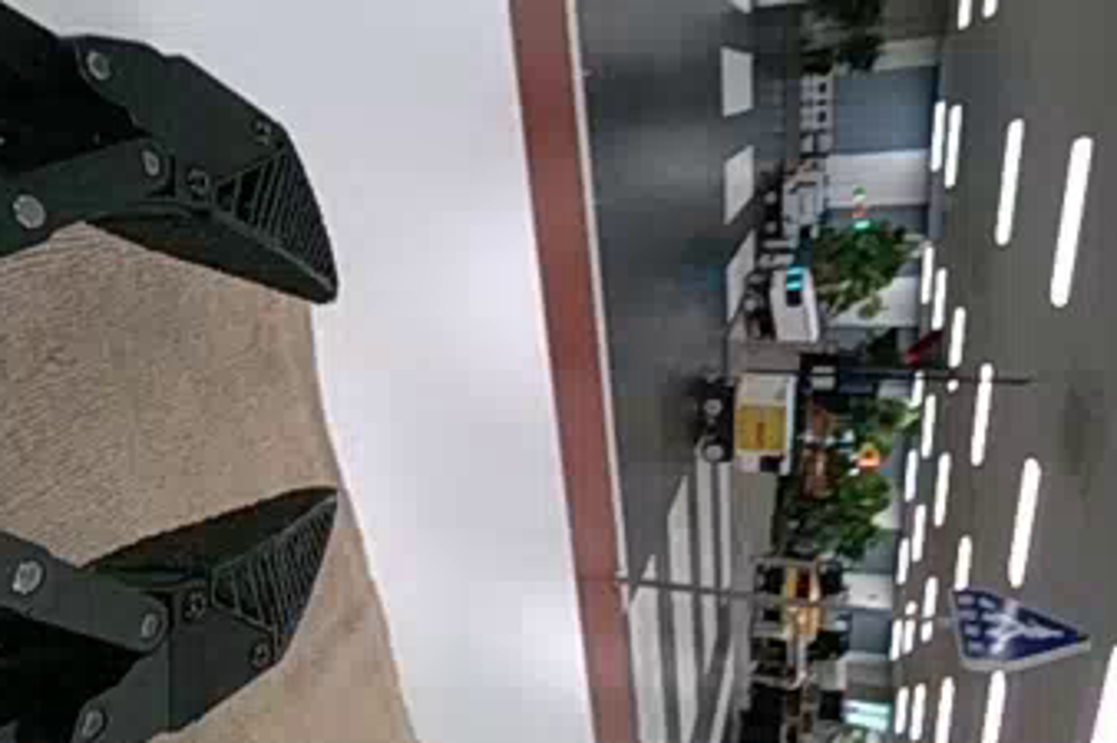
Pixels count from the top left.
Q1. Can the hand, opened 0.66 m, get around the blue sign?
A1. Yep.

